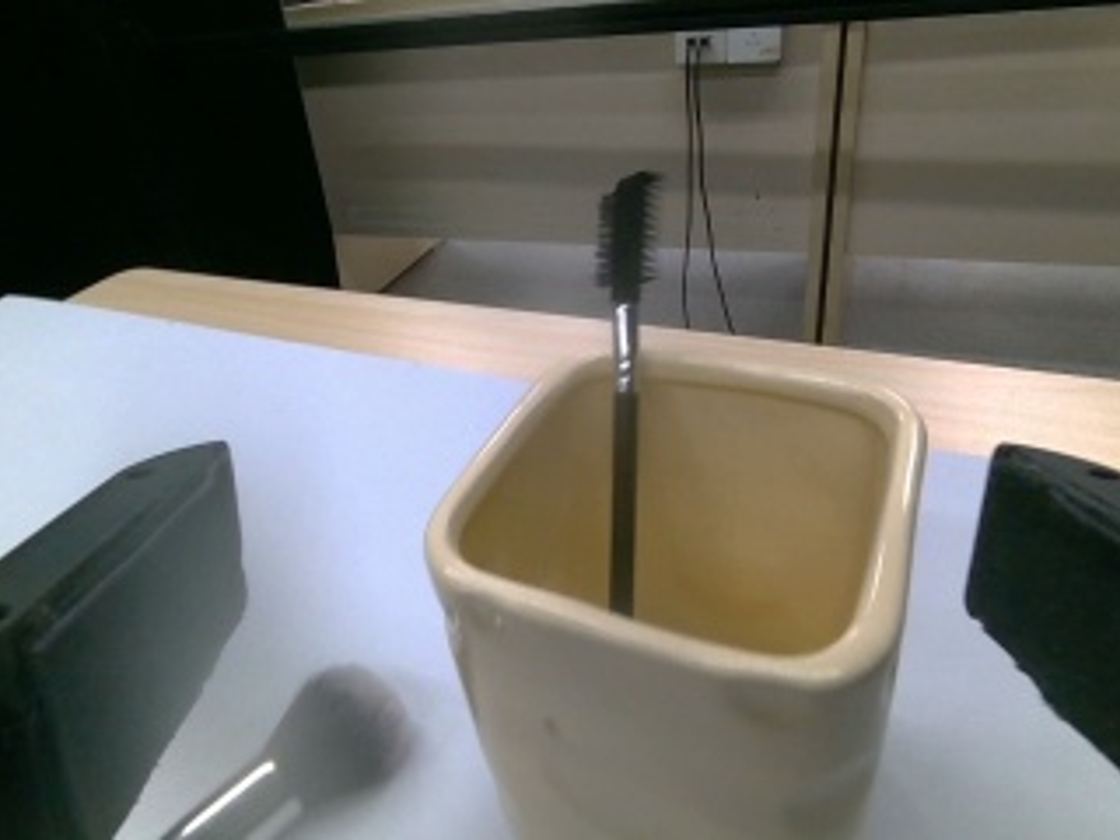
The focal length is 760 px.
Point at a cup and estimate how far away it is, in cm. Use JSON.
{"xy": [677, 593], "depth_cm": 21.3}
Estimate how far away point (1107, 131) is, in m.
1.130
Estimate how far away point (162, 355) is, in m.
0.462
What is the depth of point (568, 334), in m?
0.458
